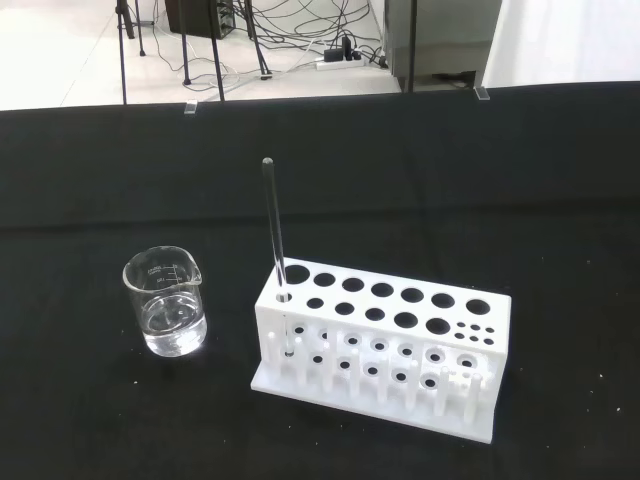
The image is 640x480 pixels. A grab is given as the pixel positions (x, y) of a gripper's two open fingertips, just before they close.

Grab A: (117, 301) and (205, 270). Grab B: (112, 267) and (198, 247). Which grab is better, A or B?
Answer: A

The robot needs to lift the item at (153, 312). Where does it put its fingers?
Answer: [[118, 301], [209, 276]]

